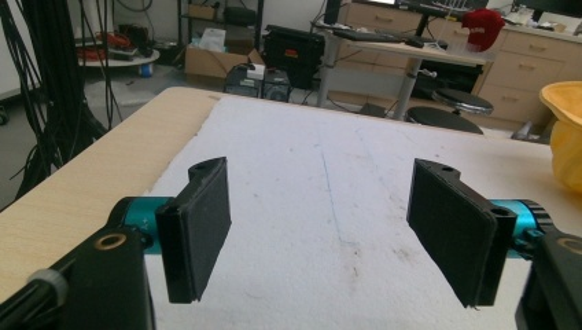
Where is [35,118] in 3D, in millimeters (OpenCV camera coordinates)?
(-751, -134, 866)

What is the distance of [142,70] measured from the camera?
7.934 feet

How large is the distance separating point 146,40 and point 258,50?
0.987m

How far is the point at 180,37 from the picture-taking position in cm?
270.2

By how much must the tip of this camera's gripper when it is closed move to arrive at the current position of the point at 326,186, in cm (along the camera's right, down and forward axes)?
(2.0, 1.1, 14.5)

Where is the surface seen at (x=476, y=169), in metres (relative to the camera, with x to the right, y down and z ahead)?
(0.213, 0.006, 0.340)

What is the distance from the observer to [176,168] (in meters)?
0.248

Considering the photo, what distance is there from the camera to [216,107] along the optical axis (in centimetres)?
37.9

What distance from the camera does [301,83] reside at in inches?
110.33

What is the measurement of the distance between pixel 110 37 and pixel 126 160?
2473 millimetres

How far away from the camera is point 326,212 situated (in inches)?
8.95

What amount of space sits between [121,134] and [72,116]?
2.886 feet

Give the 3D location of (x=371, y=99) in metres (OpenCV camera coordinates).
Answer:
(0.718, -0.583, 2.674)

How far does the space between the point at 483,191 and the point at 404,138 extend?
0.120 metres

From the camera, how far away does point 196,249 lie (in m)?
0.076

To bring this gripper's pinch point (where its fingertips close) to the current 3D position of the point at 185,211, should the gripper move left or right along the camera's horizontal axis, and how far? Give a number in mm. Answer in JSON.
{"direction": "left", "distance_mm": 35}

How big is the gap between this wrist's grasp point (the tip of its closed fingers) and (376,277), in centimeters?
10.0

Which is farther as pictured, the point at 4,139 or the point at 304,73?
the point at 304,73

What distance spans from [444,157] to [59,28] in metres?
1.100

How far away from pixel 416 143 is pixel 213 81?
2348mm

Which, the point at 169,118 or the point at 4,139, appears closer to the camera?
the point at 169,118

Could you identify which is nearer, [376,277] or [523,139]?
[376,277]

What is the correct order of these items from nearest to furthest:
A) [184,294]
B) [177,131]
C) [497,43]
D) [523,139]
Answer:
[184,294] < [177,131] < [523,139] < [497,43]

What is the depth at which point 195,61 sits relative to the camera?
2.340m

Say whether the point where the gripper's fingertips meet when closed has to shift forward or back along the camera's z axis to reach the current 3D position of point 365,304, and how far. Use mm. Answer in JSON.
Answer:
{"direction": "forward", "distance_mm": 49}

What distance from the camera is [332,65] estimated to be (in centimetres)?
177.3

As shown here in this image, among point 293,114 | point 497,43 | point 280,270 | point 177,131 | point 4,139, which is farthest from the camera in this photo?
point 497,43
